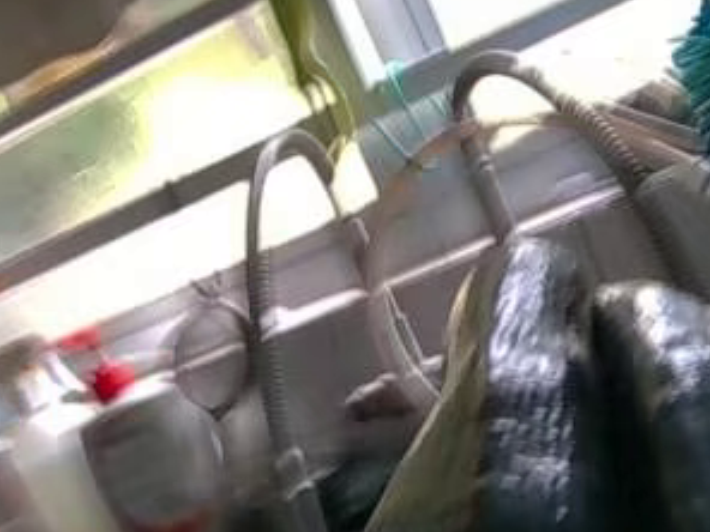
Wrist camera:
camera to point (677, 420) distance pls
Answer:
6.4 cm
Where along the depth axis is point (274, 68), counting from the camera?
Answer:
71.8 cm
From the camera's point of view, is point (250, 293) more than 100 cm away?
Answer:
No
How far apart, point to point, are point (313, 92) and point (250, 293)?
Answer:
22.5 cm
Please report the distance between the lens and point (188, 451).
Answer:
72.3 cm
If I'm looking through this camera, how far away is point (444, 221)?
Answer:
68.6 cm
